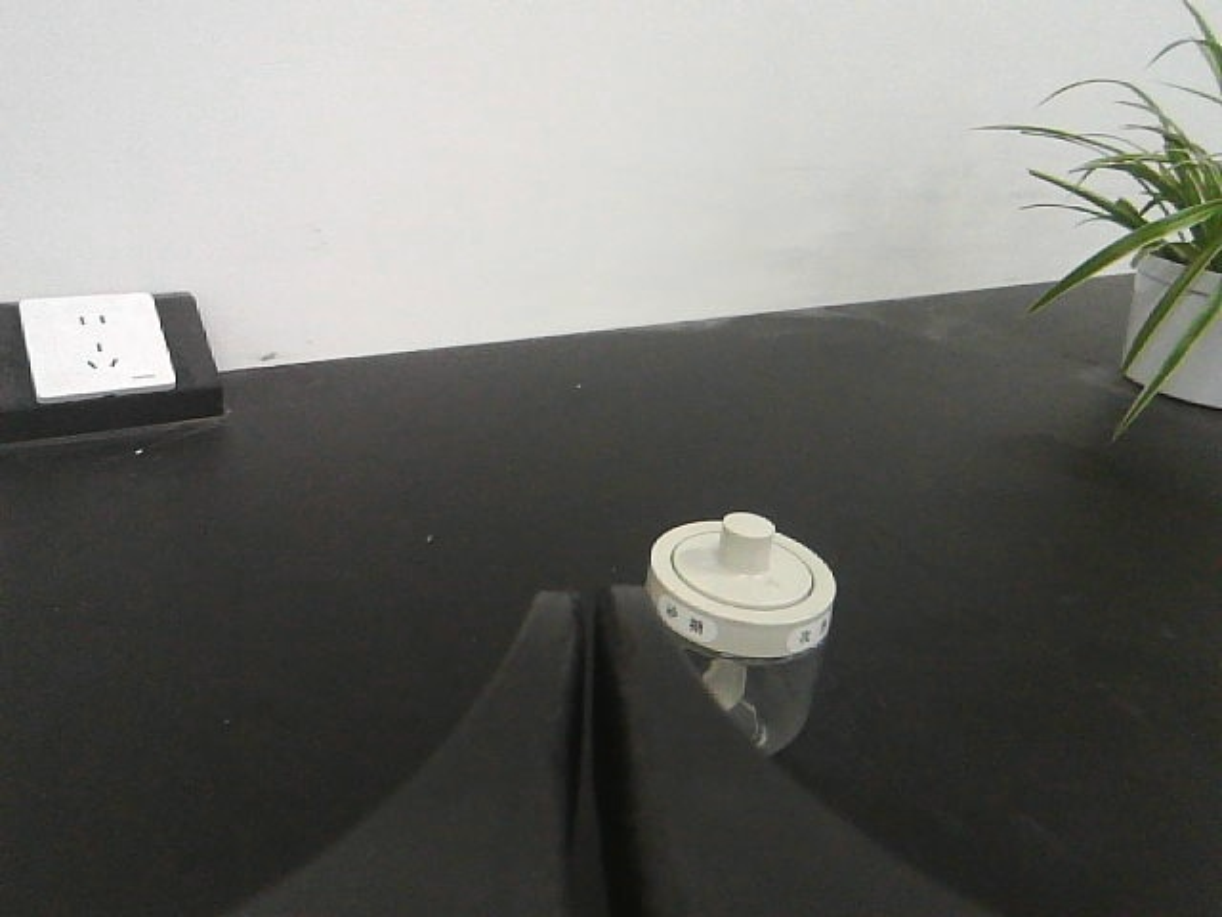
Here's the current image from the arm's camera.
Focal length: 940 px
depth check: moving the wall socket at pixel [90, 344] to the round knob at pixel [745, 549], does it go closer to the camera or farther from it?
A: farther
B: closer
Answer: B
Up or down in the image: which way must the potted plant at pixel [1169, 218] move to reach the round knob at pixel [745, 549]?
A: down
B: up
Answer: A
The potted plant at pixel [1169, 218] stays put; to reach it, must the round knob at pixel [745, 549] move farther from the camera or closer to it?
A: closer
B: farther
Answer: B
